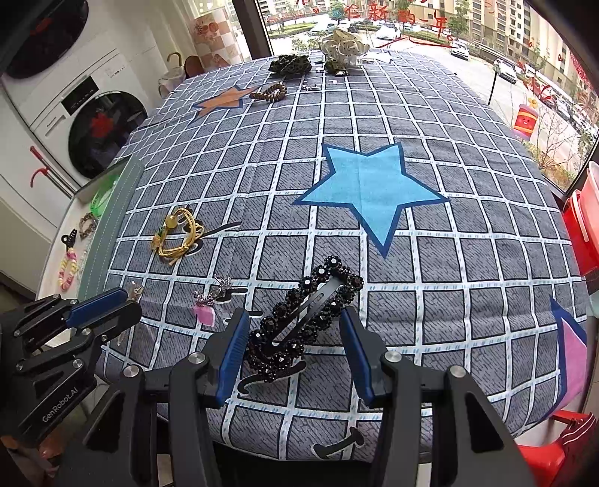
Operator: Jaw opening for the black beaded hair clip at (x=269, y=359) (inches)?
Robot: 1.0 in.
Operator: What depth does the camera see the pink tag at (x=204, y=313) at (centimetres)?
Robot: 16.2 cm.
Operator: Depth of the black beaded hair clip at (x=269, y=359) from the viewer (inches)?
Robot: 4.4 in.
